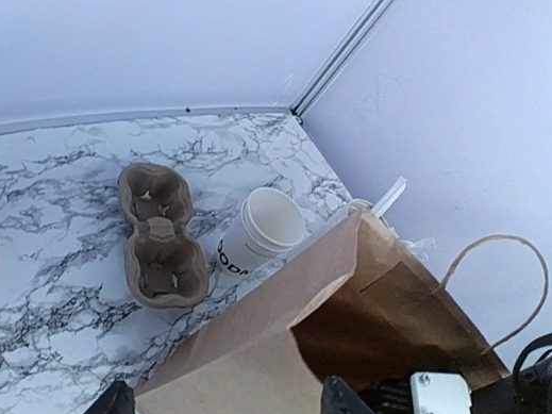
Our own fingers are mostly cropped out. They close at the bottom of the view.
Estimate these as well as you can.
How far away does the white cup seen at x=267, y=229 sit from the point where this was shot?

Depth: 17.5 inches.

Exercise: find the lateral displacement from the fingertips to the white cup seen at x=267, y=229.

It's 2.1 inches to the right.

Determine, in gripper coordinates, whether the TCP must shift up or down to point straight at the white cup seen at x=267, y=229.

Go down.

